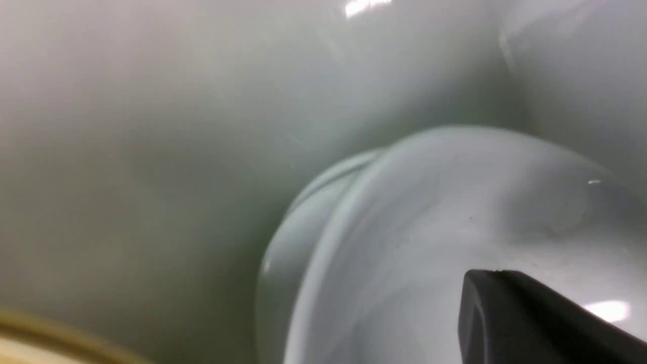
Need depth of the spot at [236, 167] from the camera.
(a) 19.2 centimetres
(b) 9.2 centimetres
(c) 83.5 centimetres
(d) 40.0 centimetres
(a)
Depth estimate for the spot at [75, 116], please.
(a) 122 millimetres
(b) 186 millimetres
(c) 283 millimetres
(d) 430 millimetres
(b)
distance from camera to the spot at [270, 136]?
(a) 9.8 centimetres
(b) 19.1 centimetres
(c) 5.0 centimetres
(b)
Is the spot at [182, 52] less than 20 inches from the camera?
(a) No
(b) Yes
(b)
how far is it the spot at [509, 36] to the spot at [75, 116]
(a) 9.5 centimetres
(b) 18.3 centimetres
(b)
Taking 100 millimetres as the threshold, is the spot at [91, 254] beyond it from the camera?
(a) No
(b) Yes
(b)
